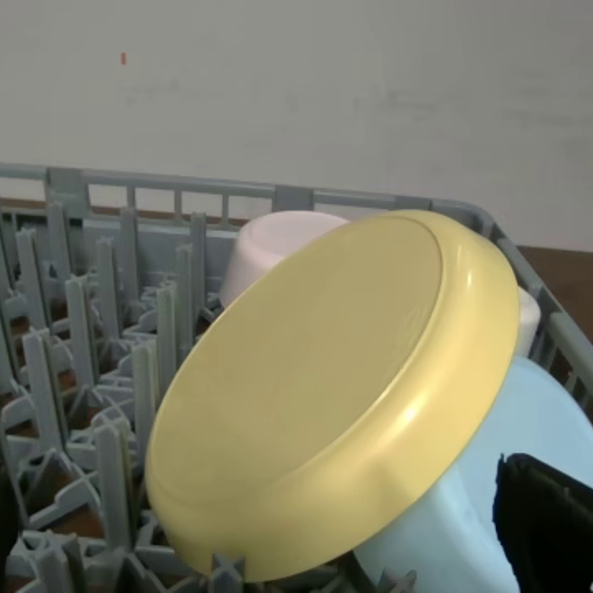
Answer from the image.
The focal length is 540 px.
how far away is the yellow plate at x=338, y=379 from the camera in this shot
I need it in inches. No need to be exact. 7
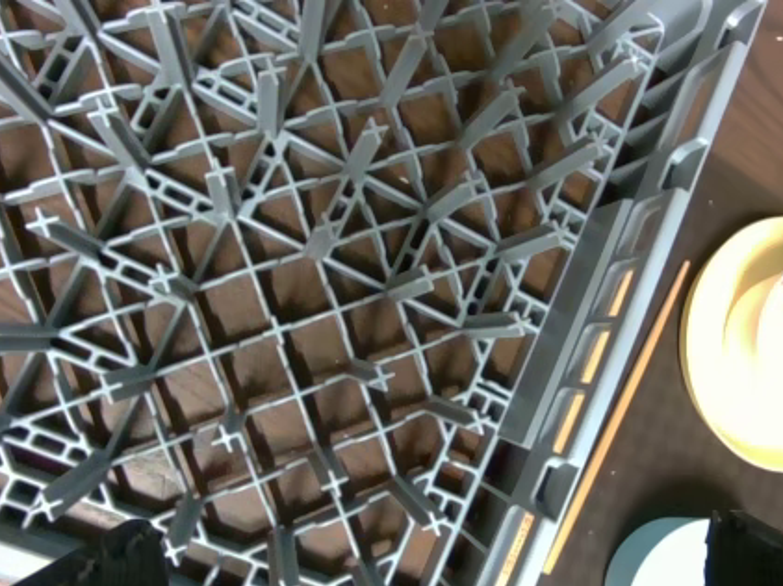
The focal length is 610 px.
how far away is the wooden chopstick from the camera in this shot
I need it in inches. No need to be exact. 17
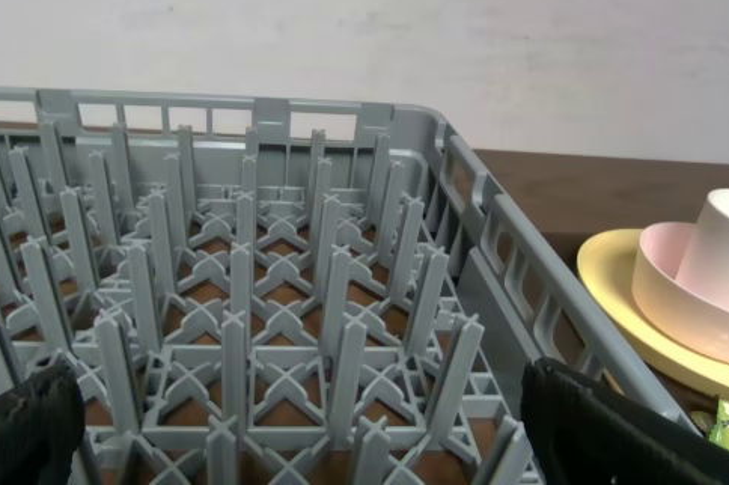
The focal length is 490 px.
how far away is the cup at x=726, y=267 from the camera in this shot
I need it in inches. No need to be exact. 12
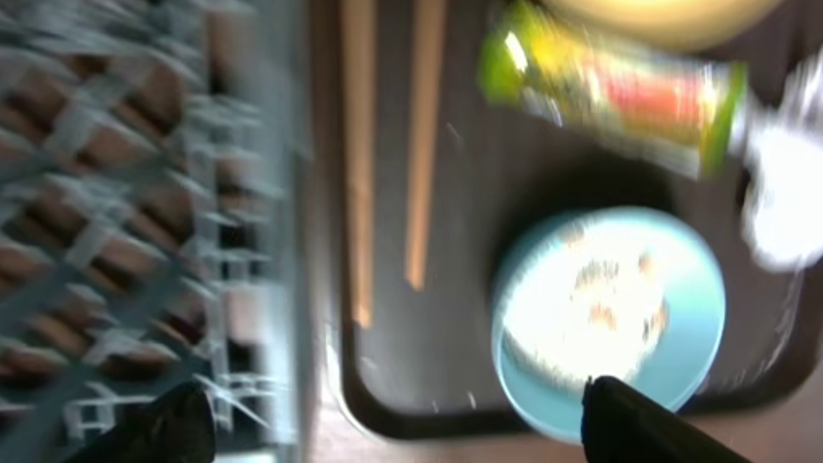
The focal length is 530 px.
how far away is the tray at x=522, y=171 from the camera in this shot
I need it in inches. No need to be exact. 11
